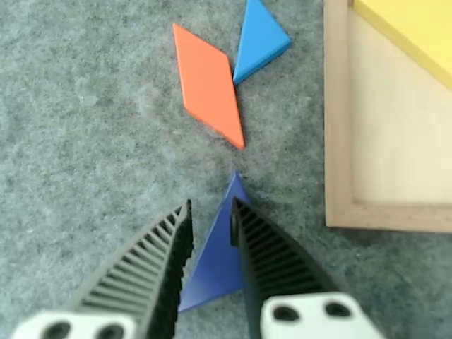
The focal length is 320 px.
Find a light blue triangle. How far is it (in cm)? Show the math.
Position in the image: (258, 39)
Edges: (239, 40), (287, 49)
Size in the image = √((287 - 239)² + (49 - 40)²) = 49 px
True size ≈ 2.4 cm
Distance from the camera = focal length · true size / size in the image = 320 · 2.4 / 49 = 15.7 cm
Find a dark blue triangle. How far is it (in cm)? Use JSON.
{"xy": [215, 261], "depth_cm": 13.8}
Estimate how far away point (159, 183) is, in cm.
15.6
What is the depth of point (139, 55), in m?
0.172
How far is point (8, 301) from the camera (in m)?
0.151
